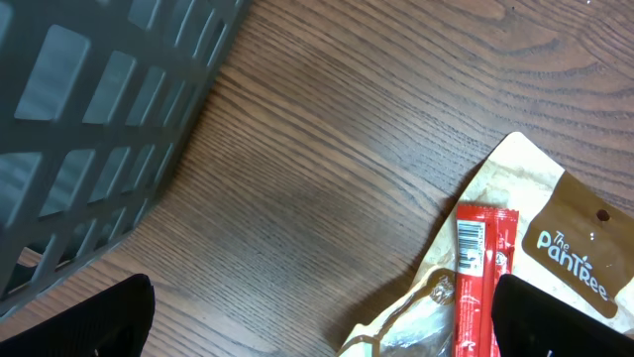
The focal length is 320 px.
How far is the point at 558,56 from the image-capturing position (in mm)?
208

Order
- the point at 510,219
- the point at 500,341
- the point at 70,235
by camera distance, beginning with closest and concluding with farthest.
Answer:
the point at 500,341 → the point at 70,235 → the point at 510,219

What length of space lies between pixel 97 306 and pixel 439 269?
0.20 meters

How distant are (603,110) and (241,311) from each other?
28.6 centimetres

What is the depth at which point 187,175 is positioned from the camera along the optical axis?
0.23m

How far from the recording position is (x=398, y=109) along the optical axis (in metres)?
0.22

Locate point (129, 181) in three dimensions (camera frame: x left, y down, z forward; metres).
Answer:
(0.100, 0.001, 0.169)

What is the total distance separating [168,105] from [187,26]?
0.05m

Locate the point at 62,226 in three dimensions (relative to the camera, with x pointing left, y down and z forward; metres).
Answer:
(0.100, 0.018, 0.124)

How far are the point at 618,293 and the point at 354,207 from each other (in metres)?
0.17

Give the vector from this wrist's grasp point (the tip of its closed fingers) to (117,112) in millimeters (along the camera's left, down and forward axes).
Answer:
(77, -60, 29)

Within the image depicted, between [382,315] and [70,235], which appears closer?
[70,235]

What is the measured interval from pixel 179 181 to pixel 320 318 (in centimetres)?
14.4

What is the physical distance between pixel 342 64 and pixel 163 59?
0.12 m

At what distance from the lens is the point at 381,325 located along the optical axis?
0.709 ft

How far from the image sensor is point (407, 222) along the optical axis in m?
0.23

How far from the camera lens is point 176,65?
0.509 feet

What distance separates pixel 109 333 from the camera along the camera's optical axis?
0.246 feet

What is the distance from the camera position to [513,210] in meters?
0.19

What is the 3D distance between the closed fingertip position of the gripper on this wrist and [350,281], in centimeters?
14.4

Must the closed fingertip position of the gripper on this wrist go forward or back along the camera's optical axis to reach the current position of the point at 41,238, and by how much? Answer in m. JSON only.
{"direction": "forward", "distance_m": 0.020}

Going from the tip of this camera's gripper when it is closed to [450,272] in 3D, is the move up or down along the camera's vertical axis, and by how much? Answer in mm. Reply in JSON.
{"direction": "down", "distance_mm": 26}

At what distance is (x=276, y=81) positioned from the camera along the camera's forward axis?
0.22 meters

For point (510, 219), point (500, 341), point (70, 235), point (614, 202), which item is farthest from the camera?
point (614, 202)

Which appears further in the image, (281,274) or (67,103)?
(281,274)

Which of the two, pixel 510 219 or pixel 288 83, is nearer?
pixel 510 219

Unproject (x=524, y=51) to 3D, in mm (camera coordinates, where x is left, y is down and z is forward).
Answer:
(-135, -84, 209)
